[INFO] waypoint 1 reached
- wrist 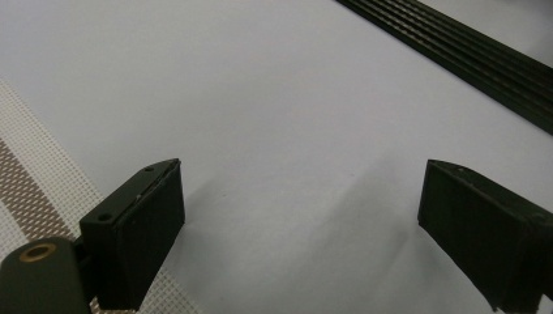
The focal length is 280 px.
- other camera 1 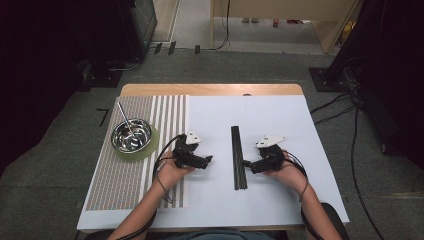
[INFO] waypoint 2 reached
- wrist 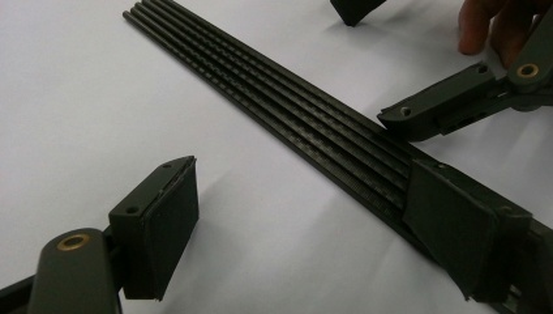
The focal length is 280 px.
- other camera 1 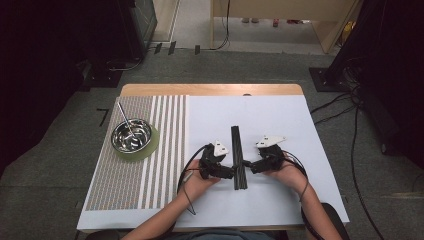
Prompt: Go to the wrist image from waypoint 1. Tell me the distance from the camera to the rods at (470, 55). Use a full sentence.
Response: From the look of it, the rods at (470, 55) are 0.144 m from the camera.

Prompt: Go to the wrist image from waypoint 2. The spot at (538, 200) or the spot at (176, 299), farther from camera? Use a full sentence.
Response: Given the spot at (538, 200) and the spot at (176, 299), the farther one from the lens is the spot at (538, 200).

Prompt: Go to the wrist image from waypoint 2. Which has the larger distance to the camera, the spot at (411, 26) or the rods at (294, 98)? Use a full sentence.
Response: From the camera's viewpoint, the farther of the spot at (411, 26) and the rods at (294, 98) is the spot at (411, 26).

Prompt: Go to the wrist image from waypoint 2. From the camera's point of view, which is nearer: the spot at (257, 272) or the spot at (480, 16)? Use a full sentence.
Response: Comparing the spot at (257, 272) with the spot at (480, 16), the nearer to the camera is the spot at (257, 272).

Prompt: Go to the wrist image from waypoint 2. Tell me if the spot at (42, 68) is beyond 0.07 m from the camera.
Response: Yep

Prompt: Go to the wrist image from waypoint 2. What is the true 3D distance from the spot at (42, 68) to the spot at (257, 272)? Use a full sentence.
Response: The actual distance between the spot at (42, 68) and the spot at (257, 272) is close to 0.139 m.

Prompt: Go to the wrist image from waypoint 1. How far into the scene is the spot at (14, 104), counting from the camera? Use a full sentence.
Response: Relative to the camera, the spot at (14, 104) sits at a depth of 0.123 m.

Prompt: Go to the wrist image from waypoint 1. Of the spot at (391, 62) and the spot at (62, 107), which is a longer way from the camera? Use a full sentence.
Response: Measured from the camera, the farther of the spot at (391, 62) and the spot at (62, 107) is the spot at (391, 62).

